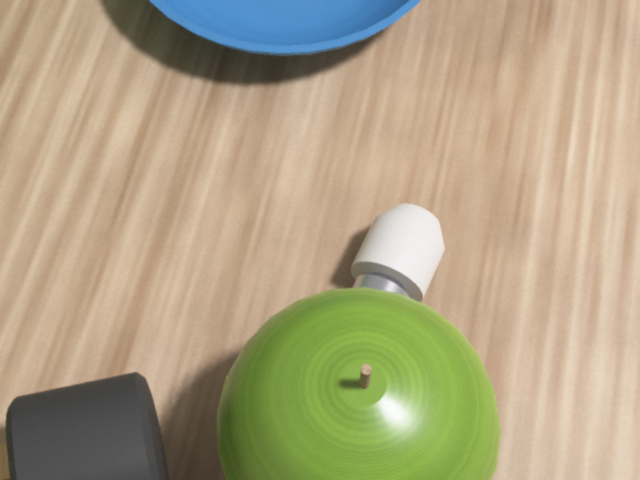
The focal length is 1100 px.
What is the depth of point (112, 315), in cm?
34.4
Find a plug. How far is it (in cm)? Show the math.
Location: (400, 252)
Endpoints: (366, 238), (435, 269)
Size in pixels = √((435 − 366)² + (269 − 238)²) = 76 px
Actual size ≈ 2.3 cm
Distance = focal length × actual size / size in pixels = 1100 × 2.3 / 76 = 33.3 cm
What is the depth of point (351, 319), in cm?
27.3
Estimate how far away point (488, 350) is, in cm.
34.0
